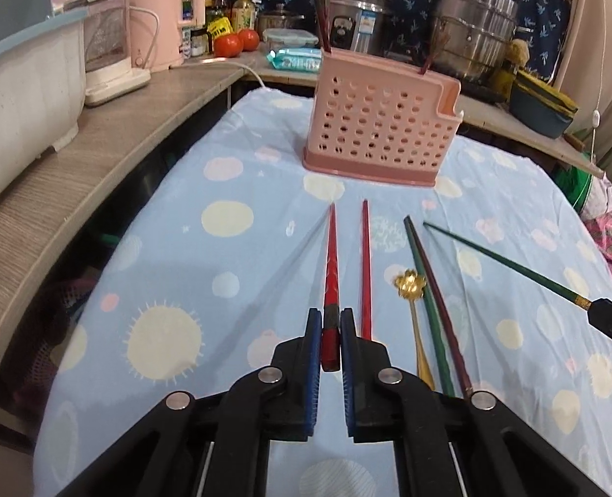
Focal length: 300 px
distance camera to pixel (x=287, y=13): 33.9 inches
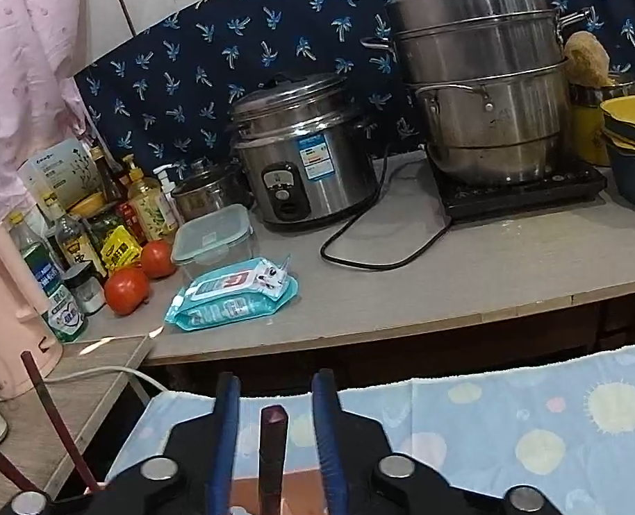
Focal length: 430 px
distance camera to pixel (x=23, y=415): 18.6 inches
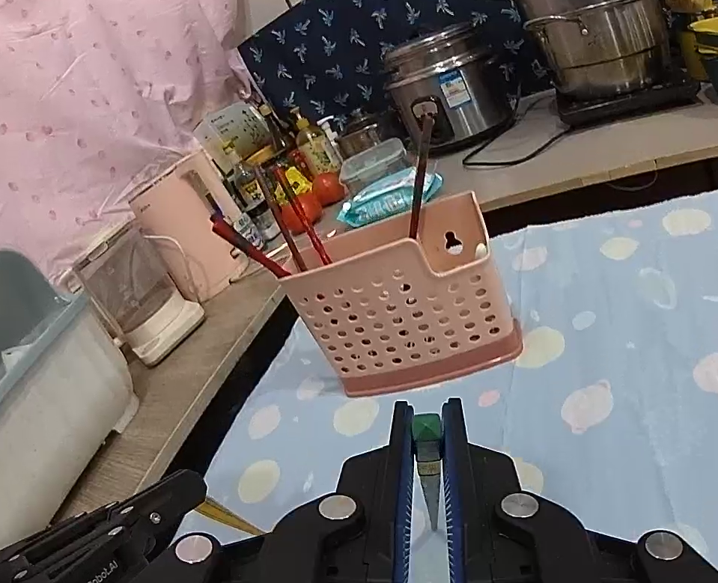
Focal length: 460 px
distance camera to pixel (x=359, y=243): 17.4 inches
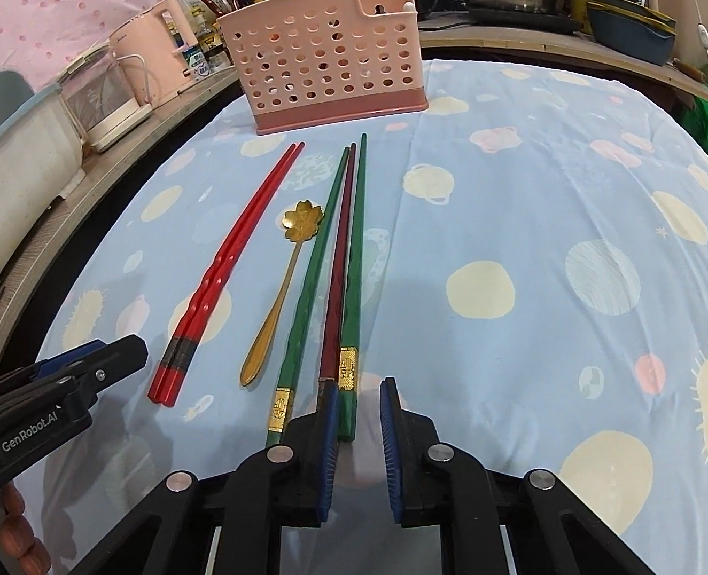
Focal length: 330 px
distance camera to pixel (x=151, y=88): 20.6 inches
